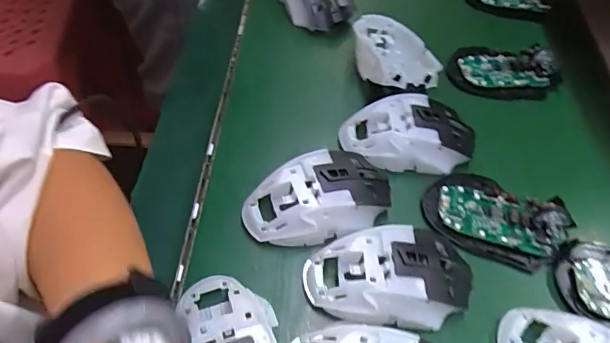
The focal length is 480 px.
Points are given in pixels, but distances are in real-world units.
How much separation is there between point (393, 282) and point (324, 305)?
4.8 cm

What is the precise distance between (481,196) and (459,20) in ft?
0.884

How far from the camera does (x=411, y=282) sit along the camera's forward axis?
1.050 feet

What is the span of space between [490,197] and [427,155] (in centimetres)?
6.0

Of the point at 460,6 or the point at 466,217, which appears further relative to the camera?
the point at 460,6

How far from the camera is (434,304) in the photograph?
0.326 meters

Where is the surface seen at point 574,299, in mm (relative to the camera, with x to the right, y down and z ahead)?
(198, 94, 361)

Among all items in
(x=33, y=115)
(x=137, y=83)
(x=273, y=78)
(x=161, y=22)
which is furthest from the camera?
(x=137, y=83)

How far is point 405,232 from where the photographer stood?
338 millimetres

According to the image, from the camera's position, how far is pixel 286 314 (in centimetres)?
33.1

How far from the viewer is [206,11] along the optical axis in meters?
0.625

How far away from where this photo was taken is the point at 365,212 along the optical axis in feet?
1.196

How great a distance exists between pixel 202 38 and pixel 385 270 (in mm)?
475

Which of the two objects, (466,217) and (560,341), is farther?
(466,217)

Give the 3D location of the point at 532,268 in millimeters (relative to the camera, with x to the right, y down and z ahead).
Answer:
(173, 74, 372)

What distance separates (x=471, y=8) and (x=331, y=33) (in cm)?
18.8

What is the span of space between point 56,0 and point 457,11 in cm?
73.4

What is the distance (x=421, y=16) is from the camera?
58.7cm

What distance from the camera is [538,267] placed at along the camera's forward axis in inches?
14.63

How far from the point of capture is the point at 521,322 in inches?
12.98

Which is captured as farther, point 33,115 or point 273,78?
point 273,78

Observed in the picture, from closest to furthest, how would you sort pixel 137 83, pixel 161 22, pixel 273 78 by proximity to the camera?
pixel 273 78
pixel 161 22
pixel 137 83

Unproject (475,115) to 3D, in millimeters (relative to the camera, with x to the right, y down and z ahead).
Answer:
(171, -56, 490)
